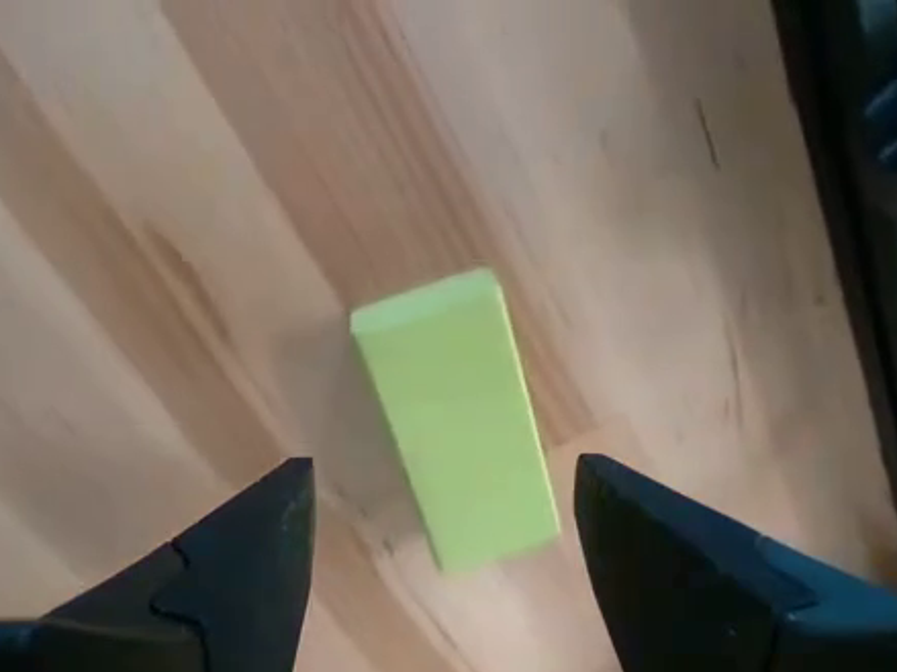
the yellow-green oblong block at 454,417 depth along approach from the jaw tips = 1.1 inches
